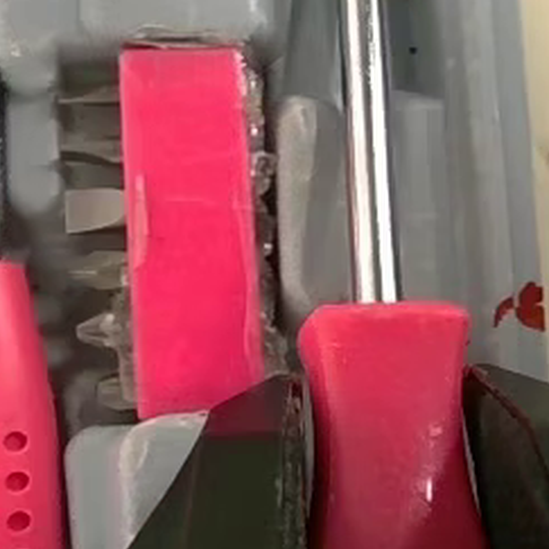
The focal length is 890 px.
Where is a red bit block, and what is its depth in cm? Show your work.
Pixel: (195, 218)
Endpoints: (127, 232), (262, 225)
Span in pixels = sqrt((262 - 127)^2 + (232 - 225)^2) = 135 px
Physical span ≈ 1.6 cm
Depth = focal length * physical span / span in pixels = 890 * 1.6 / 135 = 10.5 cm
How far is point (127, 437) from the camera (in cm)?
10.2
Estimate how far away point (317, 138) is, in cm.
11.2
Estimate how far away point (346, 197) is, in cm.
11.2
